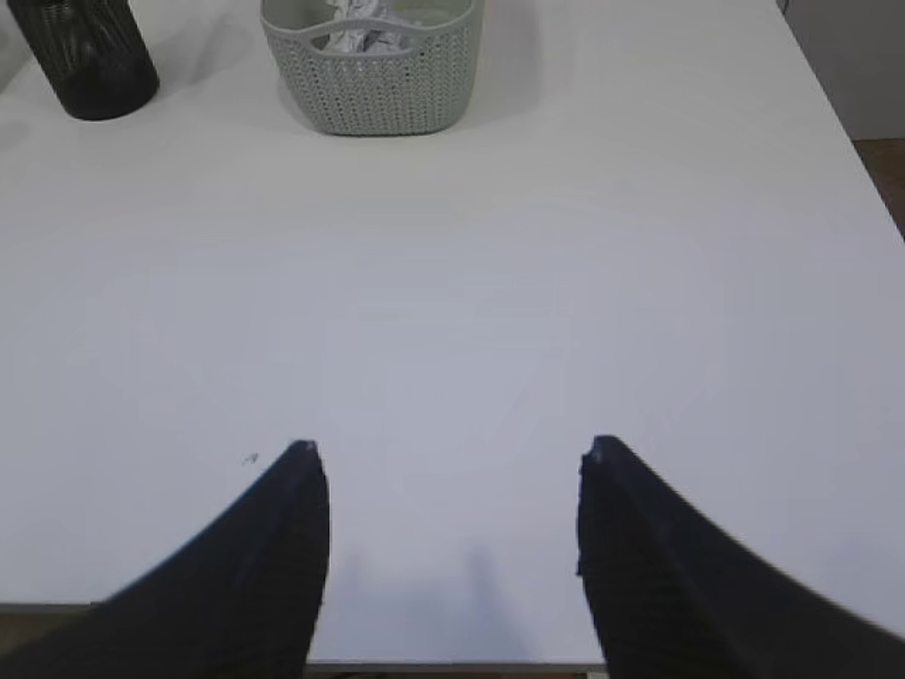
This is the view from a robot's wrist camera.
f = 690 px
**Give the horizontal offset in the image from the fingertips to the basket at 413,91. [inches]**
Maybe 0.7 in left.

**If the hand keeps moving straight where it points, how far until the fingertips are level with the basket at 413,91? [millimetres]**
About 413 mm.

